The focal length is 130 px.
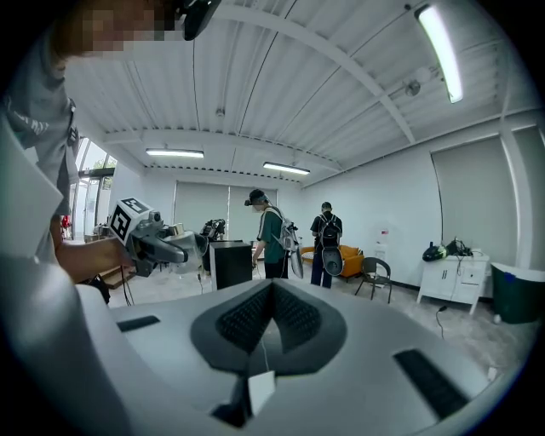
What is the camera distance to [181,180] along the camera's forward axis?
344.1cm

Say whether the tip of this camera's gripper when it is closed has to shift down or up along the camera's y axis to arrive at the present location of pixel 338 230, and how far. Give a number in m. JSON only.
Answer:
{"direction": "down", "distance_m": 0.151}

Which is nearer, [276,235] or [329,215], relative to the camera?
[276,235]

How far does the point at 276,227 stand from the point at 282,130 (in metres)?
1.69

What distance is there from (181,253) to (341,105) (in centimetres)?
221.2

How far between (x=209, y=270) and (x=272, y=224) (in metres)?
2.40

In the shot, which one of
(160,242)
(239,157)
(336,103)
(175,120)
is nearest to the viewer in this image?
(160,242)

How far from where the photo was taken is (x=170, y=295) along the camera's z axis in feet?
5.41

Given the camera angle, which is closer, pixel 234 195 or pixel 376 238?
pixel 376 238

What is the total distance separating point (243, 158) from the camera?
9.858ft

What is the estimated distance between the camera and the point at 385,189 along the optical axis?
84.29 inches

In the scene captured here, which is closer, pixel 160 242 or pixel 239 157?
pixel 160 242

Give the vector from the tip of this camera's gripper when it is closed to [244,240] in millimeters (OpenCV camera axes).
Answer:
(-950, 711, 4093)

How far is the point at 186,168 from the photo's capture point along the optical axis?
10.867 ft

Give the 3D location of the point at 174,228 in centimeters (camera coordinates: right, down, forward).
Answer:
(-20.2, 2.3, 22.7)

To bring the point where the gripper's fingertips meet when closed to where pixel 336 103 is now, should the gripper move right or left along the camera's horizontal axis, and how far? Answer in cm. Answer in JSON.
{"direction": "right", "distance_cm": 85.1}

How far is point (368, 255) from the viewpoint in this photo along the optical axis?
2.45 metres

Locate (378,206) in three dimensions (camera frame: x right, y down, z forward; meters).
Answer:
(2.228, -0.238, 2.293)

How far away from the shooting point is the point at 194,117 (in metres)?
1.48

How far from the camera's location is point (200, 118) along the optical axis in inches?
60.69

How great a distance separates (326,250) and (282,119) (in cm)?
215.1

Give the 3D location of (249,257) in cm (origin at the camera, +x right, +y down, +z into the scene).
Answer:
(-22.9, 37.4, 116.7)

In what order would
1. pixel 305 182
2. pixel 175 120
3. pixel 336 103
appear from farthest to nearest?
pixel 305 182
pixel 175 120
pixel 336 103

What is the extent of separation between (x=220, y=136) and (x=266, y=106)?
38.60 inches

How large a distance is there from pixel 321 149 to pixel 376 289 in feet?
9.83

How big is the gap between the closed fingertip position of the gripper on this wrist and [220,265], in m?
1.06

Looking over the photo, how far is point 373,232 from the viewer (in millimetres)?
2385
